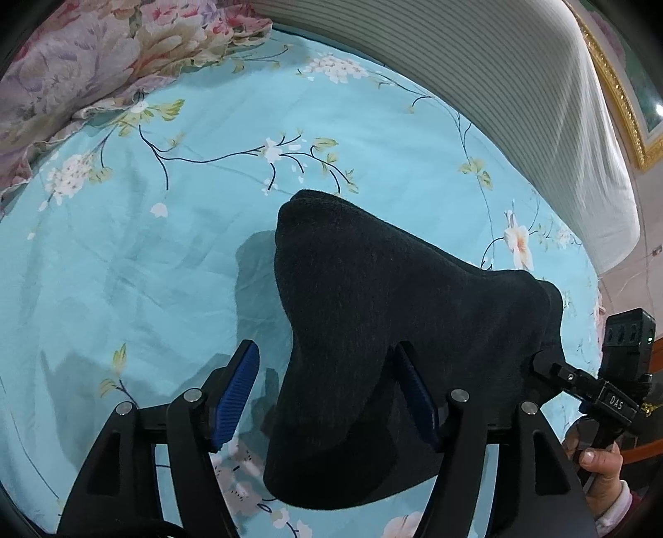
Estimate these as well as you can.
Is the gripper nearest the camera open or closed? Open
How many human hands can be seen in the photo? One
What's the depth to point (319, 280) in mm? I'd estimate 119 mm.
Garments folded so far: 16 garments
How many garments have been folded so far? 16 garments
Please report the distance between the lens and point (433, 281). Give it in mm. The camera is 145 mm from point (433, 281).
If I'm looking through this camera, how far away is the dark charcoal pants at pixel (373, 315) in mm? The dark charcoal pants at pixel (373, 315) sit about 120 mm away.
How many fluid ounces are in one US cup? One US cup holds 8 US fluid ounces.
Checking: how far is the turquoise flowered bed sheet at pixel (124, 257) from my camera right now in mm? Roughly 135 mm from the viewpoint.
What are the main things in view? Folded dark cloth, flowered sheet, floral bedding, striped fabric, gripper devices, a hand
